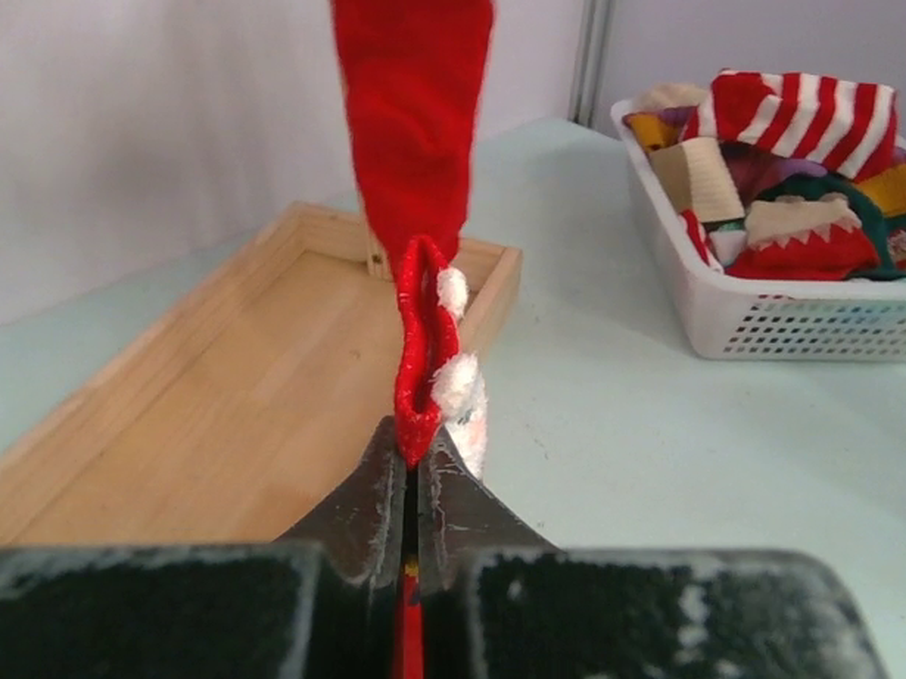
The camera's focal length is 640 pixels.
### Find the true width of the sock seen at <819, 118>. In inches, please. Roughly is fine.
Close to 3 in.

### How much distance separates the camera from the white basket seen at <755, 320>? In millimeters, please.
It's roughly 475 mm from the lens.

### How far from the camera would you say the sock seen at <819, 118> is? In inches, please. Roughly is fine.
About 20 in from the camera.

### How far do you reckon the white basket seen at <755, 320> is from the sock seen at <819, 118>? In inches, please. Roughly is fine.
Around 7 in.

